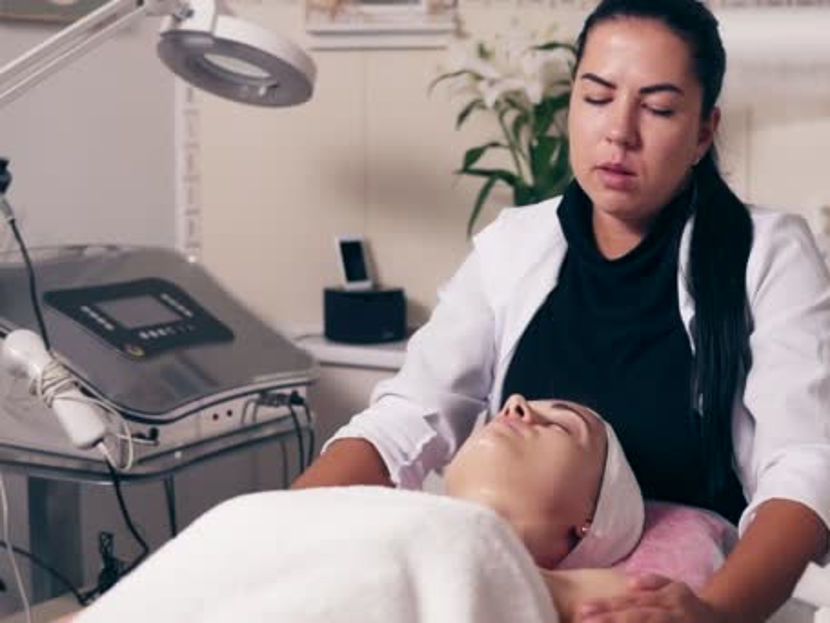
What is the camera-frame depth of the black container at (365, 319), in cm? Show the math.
Edges: (323, 315), (408, 315)
Actual span across the line of sight ~ 14.7 cm
Span in the image = 408 - 323 = 85 px
Focal length ~ 1460 px
Depth = focal length * actual span / span in the image = 1460 * 14.7 / 85 = 252.5 cm
